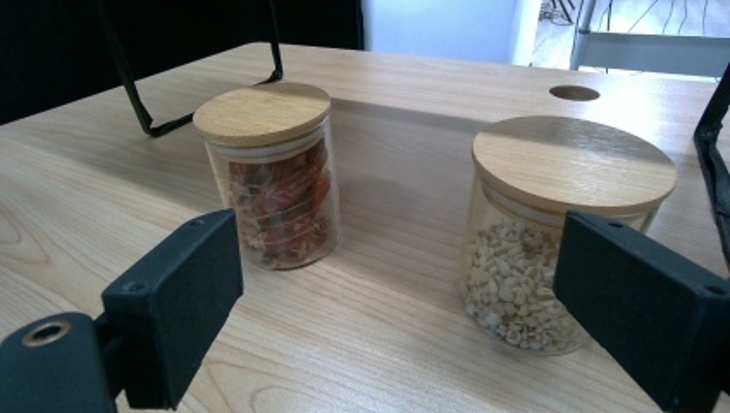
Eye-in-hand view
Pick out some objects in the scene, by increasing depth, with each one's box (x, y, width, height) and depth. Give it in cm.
1. glass jar: [461, 117, 216, 237], 13.0 cm
2. glass jar: [193, 83, 148, 187], 16.8 cm

